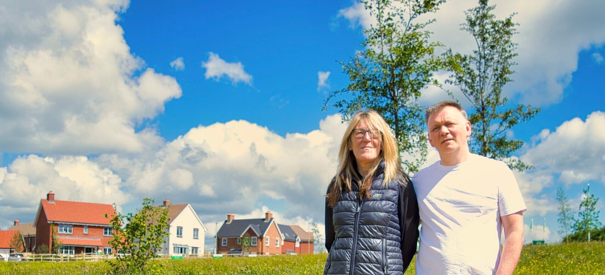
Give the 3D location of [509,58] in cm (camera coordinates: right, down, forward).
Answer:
(925, -354, 2309)

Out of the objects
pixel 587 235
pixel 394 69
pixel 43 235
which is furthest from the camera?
pixel 43 235

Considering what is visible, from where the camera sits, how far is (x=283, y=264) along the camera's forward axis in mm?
14422

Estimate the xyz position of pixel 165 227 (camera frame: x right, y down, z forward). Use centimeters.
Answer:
(-355, 235, 1342)

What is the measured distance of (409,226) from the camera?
3.77m

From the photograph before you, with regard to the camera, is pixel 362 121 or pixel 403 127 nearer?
pixel 362 121

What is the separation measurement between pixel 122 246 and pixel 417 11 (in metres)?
13.1

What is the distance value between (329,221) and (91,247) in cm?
5732

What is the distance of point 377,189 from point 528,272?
607 cm

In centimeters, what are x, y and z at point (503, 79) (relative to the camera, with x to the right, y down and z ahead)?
(897, -260, 2303)

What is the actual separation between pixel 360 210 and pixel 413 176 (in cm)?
54

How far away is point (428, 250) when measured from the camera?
3.52 metres

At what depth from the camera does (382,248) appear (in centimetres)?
362

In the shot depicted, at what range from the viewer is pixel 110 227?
55438mm

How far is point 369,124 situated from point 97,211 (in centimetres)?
5831

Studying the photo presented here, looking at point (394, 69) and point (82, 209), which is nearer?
point (394, 69)

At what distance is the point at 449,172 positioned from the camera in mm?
3635

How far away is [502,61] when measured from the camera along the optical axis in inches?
912

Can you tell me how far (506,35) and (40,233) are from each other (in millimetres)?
52764

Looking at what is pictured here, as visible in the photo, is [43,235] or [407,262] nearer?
[407,262]

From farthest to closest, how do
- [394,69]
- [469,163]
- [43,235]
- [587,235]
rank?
[43,235] > [587,235] > [394,69] > [469,163]

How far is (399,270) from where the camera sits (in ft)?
12.1

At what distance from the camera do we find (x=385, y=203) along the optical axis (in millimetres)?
3705
